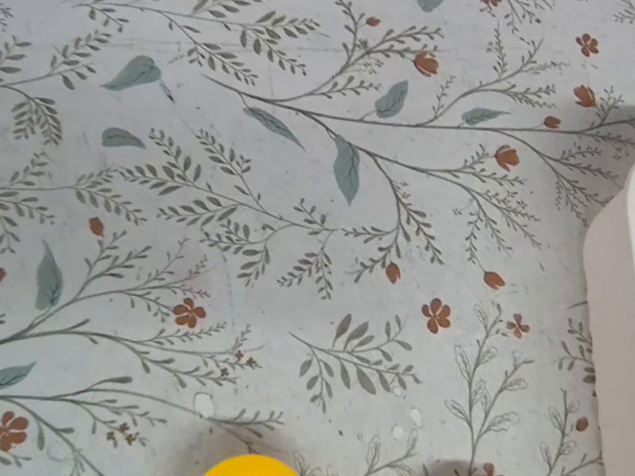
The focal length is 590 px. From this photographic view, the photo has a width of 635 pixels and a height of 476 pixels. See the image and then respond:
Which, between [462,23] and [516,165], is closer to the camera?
[516,165]

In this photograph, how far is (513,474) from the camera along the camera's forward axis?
0.283m

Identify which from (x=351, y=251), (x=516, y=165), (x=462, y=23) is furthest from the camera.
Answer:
(x=462, y=23)

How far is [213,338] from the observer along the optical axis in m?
0.293

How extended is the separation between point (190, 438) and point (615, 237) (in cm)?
22.0

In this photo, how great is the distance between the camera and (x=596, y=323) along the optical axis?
0.987 feet

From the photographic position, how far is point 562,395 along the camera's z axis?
297 millimetres

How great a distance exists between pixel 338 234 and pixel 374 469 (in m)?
0.111

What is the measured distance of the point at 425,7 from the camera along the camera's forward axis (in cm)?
37.2

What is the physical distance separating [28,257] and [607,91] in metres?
0.342

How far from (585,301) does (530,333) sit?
0.037 m

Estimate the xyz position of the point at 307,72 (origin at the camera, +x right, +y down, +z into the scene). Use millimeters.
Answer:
(-5, -91, 347)

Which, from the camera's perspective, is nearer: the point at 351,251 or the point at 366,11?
the point at 351,251

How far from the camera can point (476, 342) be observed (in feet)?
0.994

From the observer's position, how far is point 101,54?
13.33 inches

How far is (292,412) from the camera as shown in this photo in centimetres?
28.5

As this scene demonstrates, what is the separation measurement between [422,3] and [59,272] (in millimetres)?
257

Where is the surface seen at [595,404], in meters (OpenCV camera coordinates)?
(0.143, 0.080, 0.296)

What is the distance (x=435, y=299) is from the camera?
1.013 feet

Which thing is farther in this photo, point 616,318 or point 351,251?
point 351,251

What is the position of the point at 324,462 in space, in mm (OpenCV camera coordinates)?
(4, 98, 279)

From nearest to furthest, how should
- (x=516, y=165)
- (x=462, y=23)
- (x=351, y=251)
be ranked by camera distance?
(x=351, y=251) < (x=516, y=165) < (x=462, y=23)

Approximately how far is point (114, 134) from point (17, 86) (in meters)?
0.057
